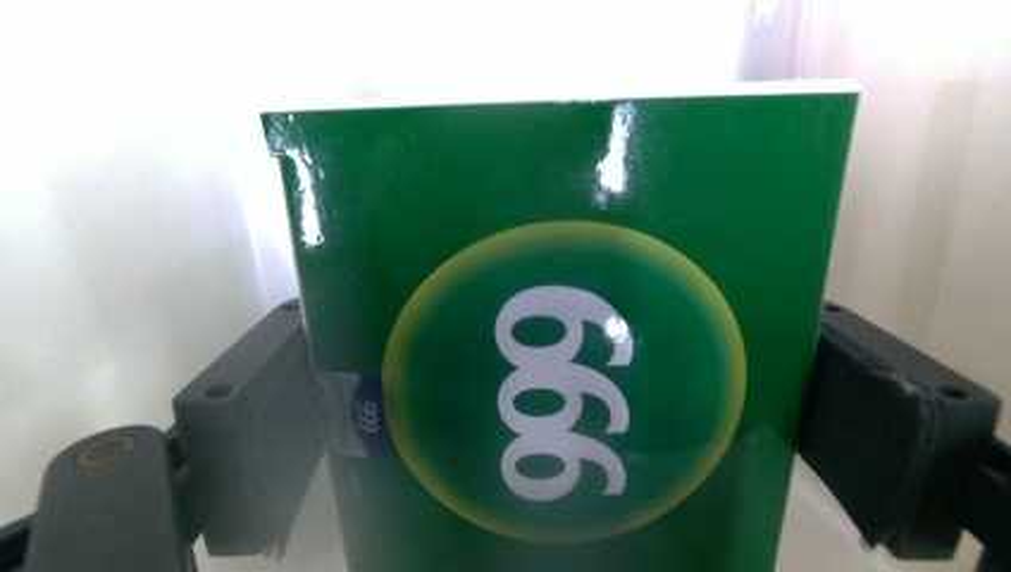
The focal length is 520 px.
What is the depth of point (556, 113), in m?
0.06
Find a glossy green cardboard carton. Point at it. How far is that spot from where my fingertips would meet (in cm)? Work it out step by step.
Where the fingertips would meet: at (545, 315), depth ≈ 11.2 cm
Glossy green cardboard carton: at (563, 251), depth ≈ 6.6 cm
Forward = object depth - fingertip depth = 6.6 - 11.2 = -4.6 cm
Right of the fingertips ≈ -0.1 cm
Down from the fingertips ≈ -1.1 cm
Distance = sqrt(forward^2 + right^2 + down^2) = sqrt((-4.6)^2 + (-0.1)^2 + (-1.1)^2) = 4.7 cm
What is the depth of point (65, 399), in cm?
18.0
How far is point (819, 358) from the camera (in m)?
0.08
